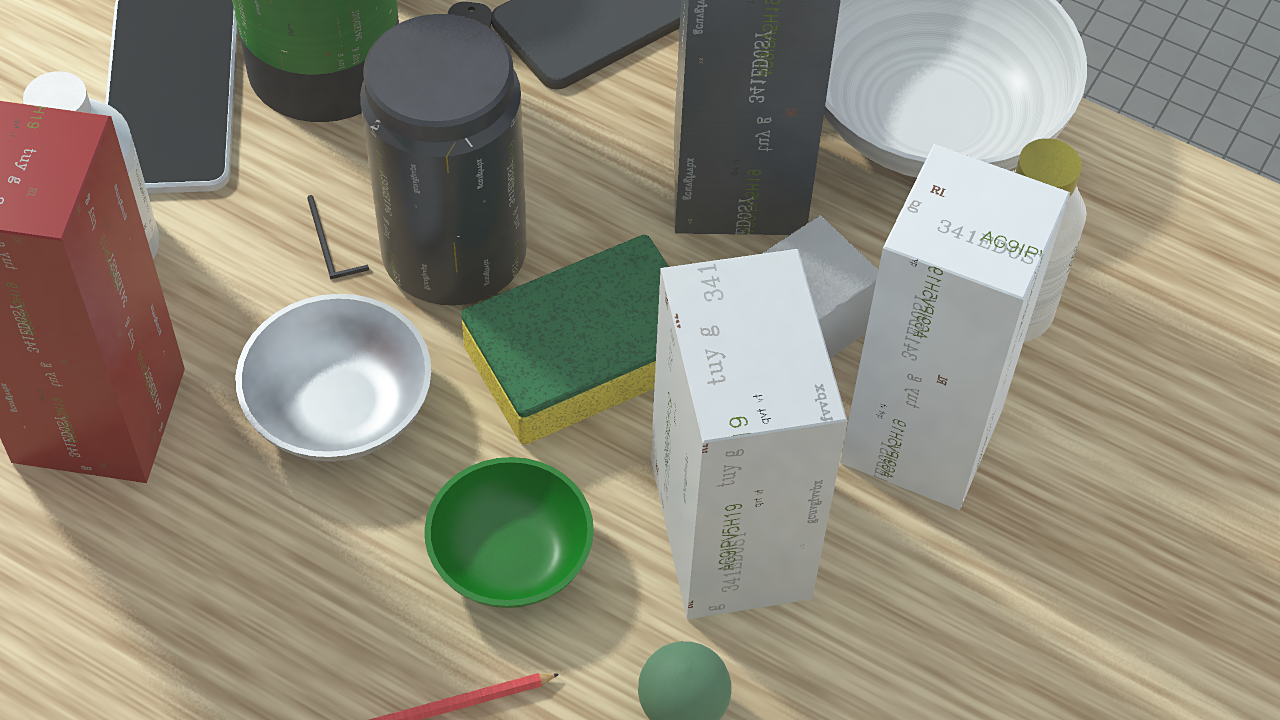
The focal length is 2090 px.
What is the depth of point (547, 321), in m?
1.052
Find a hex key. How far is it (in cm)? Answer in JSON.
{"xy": [325, 246], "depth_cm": 111.1}
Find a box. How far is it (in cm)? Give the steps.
Pixel: (949, 322)
Edges: (872, 303), (1020, 349)
Size in the image = √((1020 - 872)² + (349 - 303)²) = 155 px
Physical size ≈ 7.1 cm
Depth = focal length · physical size / size in the image = 2090 · 7.1 / 155 = 95.7 cm
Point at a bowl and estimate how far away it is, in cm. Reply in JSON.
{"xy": [952, 78], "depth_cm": 118.5}
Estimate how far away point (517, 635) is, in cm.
99.2
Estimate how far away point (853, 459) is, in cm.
103.9
